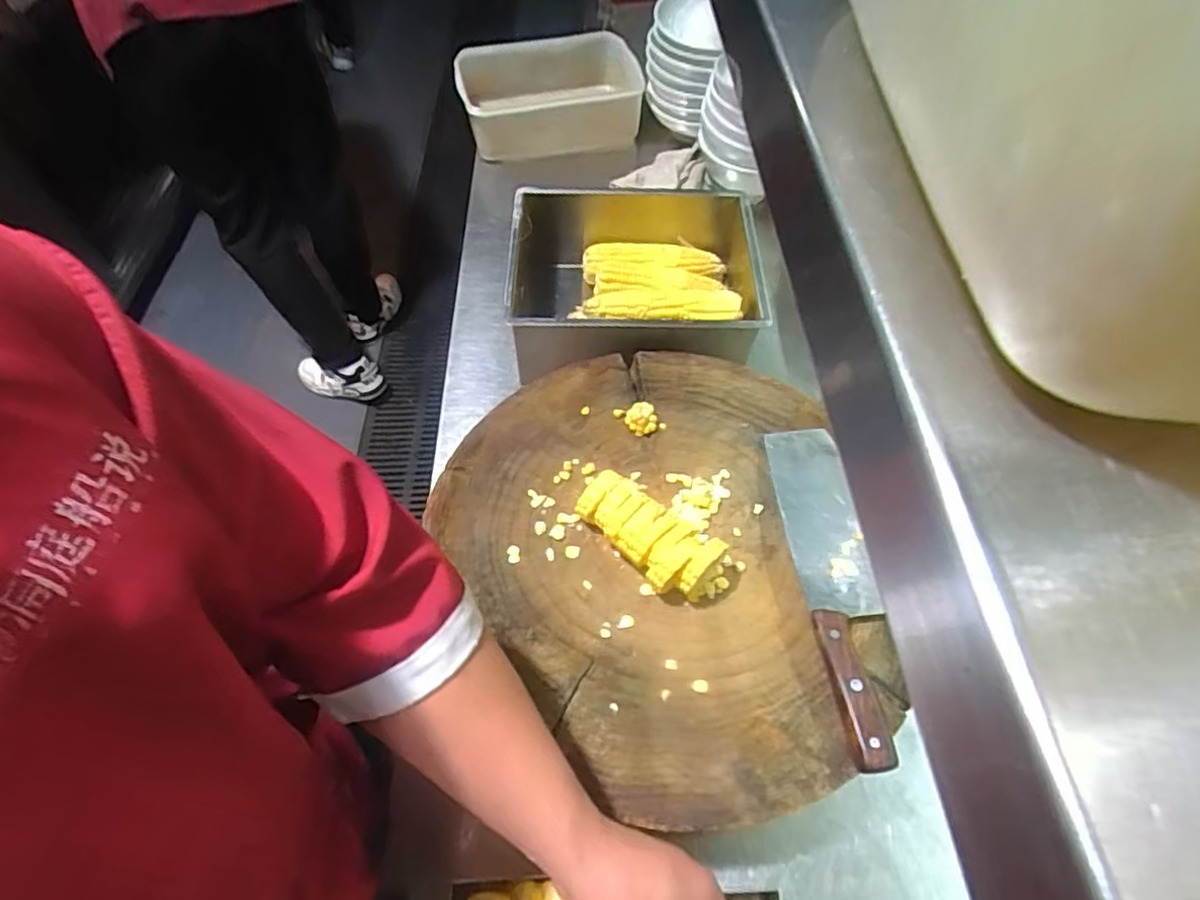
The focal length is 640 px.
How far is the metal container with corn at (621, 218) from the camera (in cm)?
81.1
